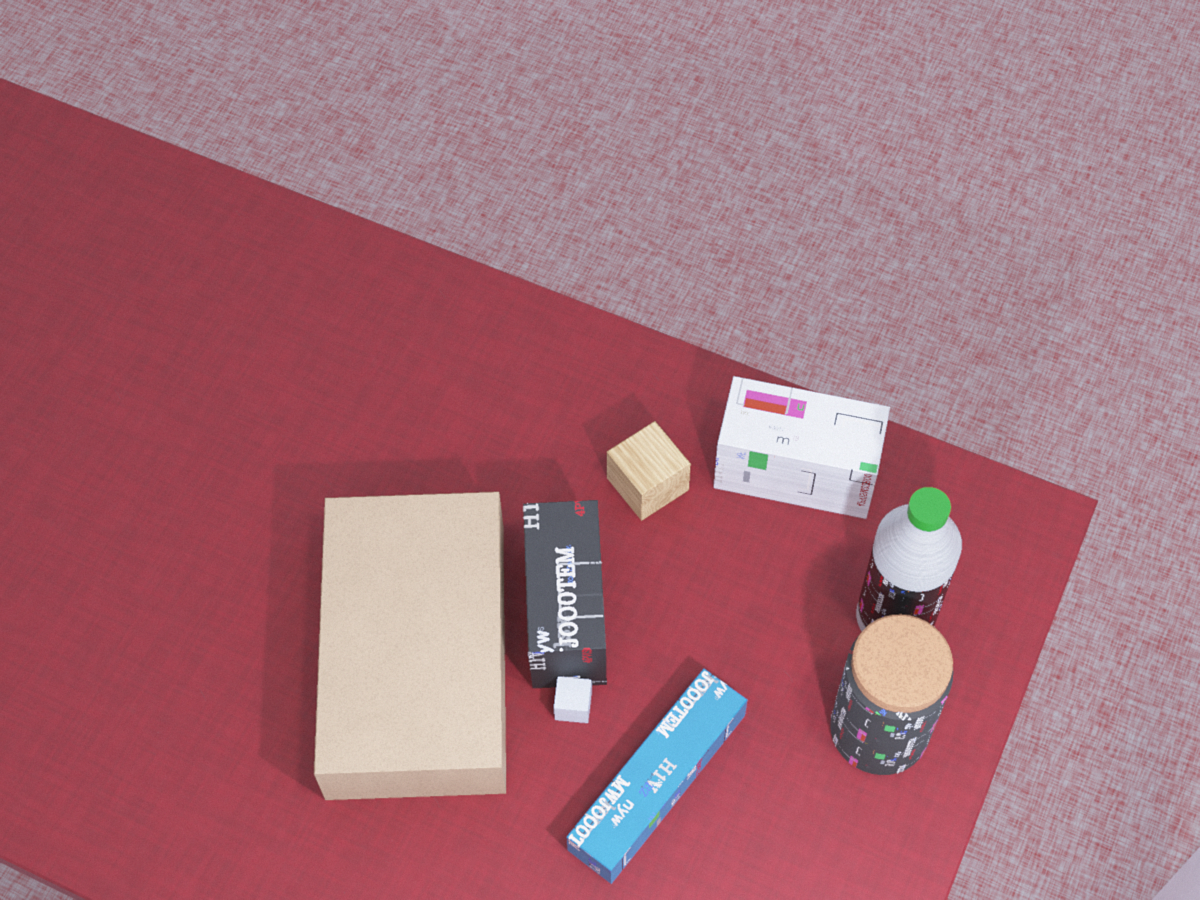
Q1. The box located at column 656, row 776 — depth? Roughly is fine.
A1. 146 cm

Q2. Which is farther out, the spot at column 913, row 752 or the spot at column 5, row 347?
A2. the spot at column 5, row 347

Q3. For this image, determine the depth of the bottle located at column 911, row 560. Roughly is fine.
A3. 141 cm

Q4. Distance from the jar located at column 891, row 694 to the bottle located at column 911, row 560? Roughly is fine.
A4. 11 cm

Q5. How far back from the lens is the spot at column 1004, row 762? Roughly is fine.
A5. 244 cm

Q6. Please report the distance between the lens and the jar located at column 891, row 694. Roughly is fine.
A6. 137 cm

